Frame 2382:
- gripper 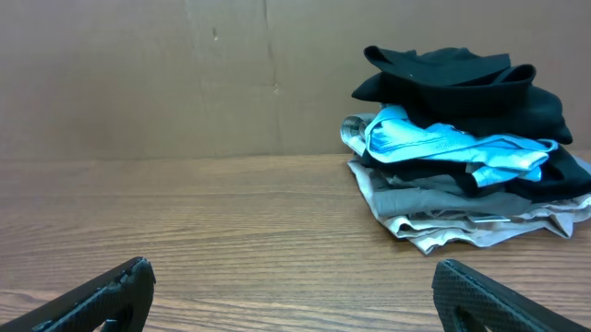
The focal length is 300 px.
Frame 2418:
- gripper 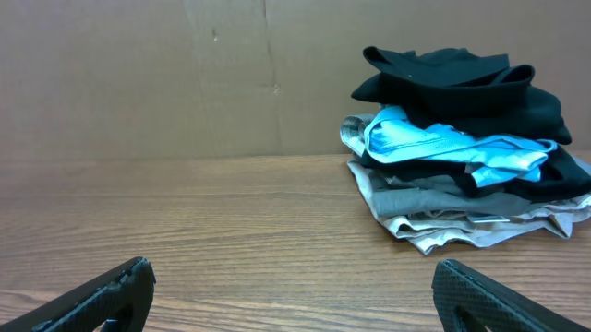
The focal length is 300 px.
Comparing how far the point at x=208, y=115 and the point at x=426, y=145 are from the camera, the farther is the point at x=208, y=115.
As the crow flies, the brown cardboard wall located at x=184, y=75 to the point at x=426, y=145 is 47.6 centimetres.
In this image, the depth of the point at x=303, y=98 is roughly 59.6 centimetres.
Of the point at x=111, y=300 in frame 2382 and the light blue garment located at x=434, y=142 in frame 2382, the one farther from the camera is the light blue garment located at x=434, y=142 in frame 2382.
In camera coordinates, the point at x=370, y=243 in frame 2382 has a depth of 37.6 centimetres.
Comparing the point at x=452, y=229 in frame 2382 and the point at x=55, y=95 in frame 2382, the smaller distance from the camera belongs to the point at x=452, y=229 in frame 2382.
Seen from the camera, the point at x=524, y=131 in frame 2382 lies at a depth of 31.5 centimetres.
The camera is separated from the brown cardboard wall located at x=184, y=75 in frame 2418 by 59.6 centimetres.
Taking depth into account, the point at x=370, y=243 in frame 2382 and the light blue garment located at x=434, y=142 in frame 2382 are 14.4 centimetres apart.
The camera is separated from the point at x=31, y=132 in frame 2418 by 68.9 centimetres.
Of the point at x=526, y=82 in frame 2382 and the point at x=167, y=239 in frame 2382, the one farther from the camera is the point at x=167, y=239 in frame 2382.
